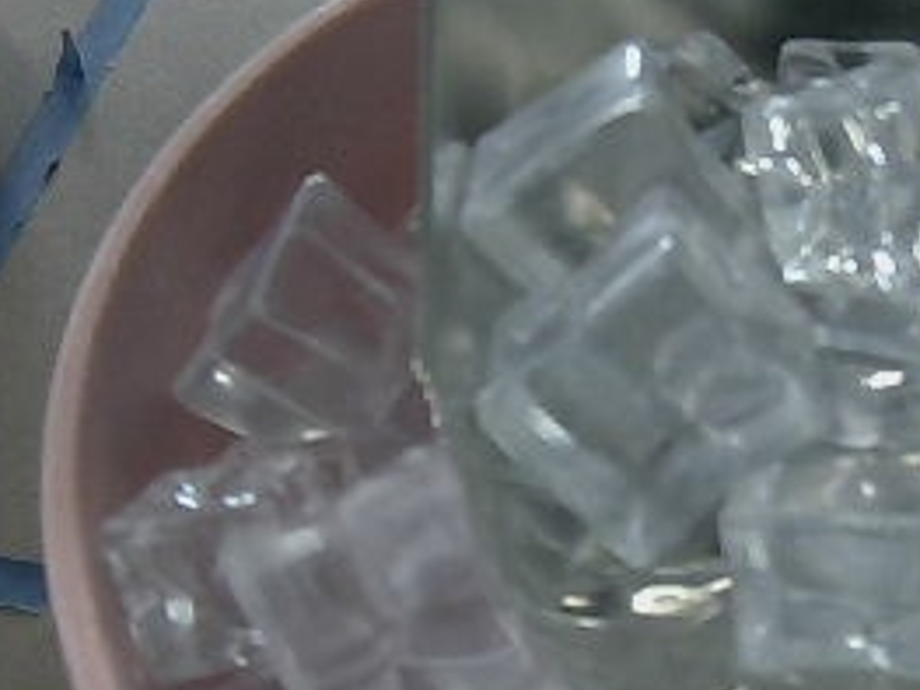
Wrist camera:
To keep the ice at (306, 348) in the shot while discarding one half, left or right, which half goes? right
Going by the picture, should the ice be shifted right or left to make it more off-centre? left
